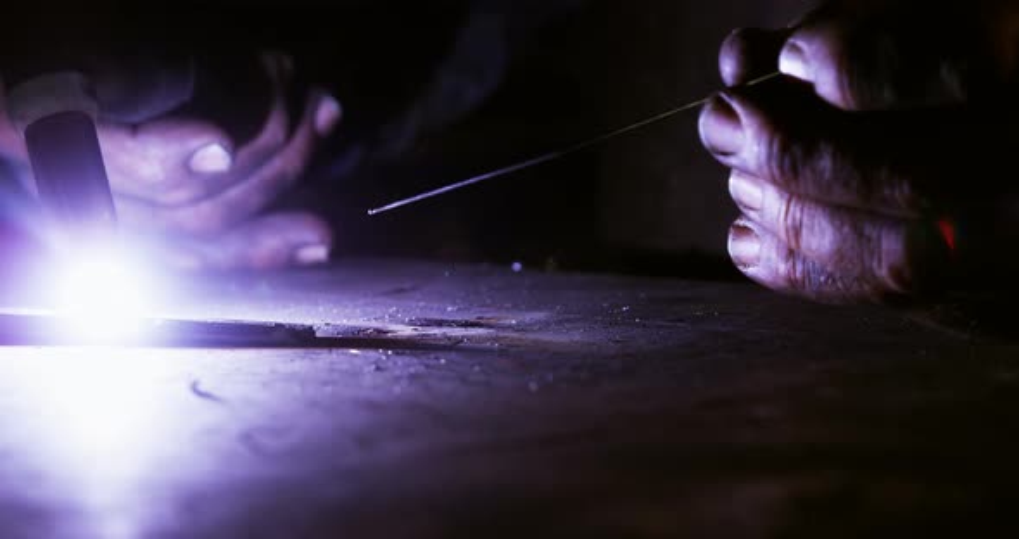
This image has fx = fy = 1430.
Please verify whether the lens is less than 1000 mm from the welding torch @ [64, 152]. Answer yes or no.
yes
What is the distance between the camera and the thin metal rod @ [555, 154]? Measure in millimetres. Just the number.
351
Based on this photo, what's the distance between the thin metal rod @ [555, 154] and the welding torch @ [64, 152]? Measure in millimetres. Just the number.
149
